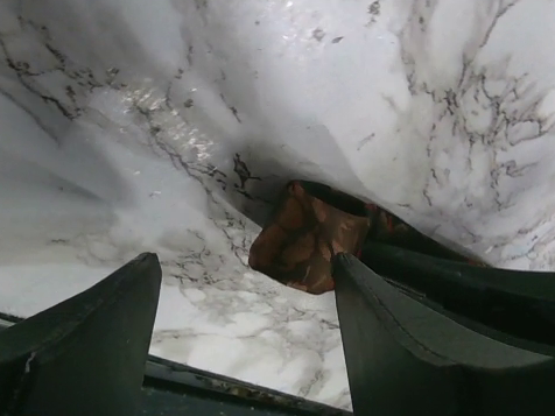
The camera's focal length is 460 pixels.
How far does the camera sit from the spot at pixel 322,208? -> Around 7.0 in.
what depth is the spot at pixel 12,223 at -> Around 5.6 in.
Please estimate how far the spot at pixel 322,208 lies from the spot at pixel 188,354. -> Around 4.7 in.
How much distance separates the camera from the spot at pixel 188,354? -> Around 9.5 in.
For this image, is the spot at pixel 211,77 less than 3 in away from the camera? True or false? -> False.
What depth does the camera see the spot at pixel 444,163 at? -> Around 8.6 in.
